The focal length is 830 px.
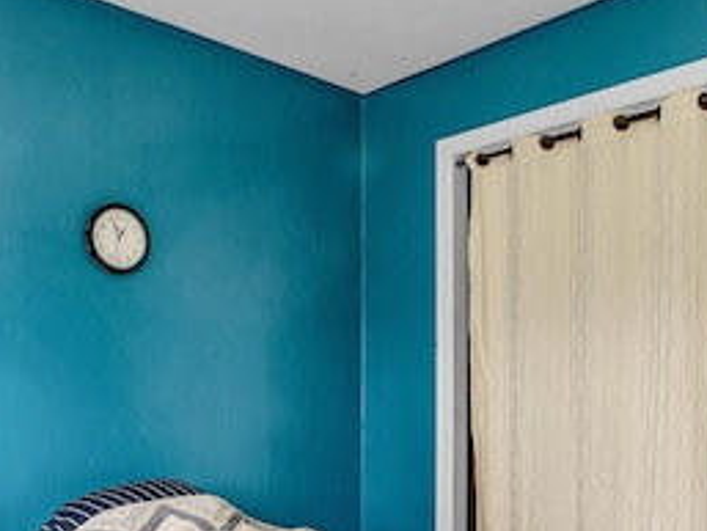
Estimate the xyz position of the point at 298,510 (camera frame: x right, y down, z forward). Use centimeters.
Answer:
(-24, 109, 356)

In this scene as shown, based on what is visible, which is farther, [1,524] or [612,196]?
[612,196]

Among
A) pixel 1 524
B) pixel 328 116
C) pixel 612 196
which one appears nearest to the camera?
pixel 1 524

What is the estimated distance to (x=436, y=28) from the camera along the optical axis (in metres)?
3.44

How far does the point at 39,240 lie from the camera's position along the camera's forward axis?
2.87 m

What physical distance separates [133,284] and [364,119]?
154 centimetres

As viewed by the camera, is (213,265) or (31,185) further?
(213,265)

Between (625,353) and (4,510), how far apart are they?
221 cm

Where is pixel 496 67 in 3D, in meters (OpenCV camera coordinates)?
(0.57, -0.78, 3.57)

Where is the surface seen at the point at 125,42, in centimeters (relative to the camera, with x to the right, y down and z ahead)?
(-86, -82, 322)

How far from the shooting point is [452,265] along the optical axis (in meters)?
3.61

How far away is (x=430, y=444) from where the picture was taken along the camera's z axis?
3.58 m

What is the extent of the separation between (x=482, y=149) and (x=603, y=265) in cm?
78

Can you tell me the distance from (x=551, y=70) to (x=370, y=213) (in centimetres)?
105

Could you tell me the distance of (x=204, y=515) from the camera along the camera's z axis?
2682mm

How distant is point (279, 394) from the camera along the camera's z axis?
11.7ft

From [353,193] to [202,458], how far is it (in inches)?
58.5

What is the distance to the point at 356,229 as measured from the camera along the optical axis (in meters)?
4.01

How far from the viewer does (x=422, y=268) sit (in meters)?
3.73

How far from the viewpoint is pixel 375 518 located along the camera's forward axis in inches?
149

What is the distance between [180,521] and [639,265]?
1.82 m

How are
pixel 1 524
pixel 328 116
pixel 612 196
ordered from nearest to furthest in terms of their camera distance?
pixel 1 524 → pixel 612 196 → pixel 328 116
